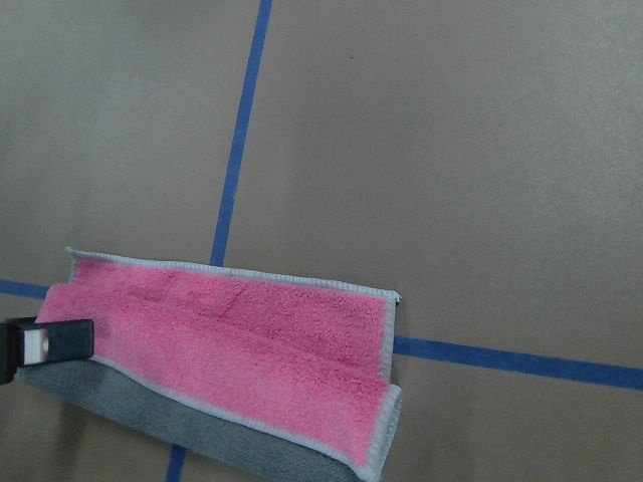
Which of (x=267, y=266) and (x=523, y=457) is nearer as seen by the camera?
(x=523, y=457)

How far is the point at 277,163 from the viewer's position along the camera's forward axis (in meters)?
0.315

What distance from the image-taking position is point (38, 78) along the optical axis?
41.0 cm

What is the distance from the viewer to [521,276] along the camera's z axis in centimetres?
25.1

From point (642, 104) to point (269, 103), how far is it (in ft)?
0.747

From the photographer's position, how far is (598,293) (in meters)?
0.238

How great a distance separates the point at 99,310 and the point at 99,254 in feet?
0.175

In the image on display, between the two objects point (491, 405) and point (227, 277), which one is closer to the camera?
point (491, 405)

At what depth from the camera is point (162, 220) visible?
0.331 m

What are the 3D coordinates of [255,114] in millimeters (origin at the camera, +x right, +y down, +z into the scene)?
(-47, -89, 330)

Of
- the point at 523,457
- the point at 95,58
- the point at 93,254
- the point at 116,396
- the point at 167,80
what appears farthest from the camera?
the point at 95,58

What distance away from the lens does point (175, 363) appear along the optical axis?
28.1 centimetres

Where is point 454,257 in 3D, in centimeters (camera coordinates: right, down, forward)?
(7.6, 1.0, 26.4)

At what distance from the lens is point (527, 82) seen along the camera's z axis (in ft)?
0.910

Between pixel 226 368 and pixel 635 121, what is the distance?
269 millimetres

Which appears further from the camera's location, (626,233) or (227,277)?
(227,277)

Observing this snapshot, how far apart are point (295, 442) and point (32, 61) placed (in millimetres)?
403

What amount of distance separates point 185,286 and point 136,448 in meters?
0.105

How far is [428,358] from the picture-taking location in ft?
0.835

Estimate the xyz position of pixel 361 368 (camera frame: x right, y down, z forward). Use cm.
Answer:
(2.2, 7.3, 26.2)

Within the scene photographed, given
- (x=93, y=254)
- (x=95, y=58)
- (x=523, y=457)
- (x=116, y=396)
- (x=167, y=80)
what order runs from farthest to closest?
(x=95, y=58)
(x=167, y=80)
(x=93, y=254)
(x=116, y=396)
(x=523, y=457)

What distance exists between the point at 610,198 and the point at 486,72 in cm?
10.4

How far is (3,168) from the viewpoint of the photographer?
0.395 m
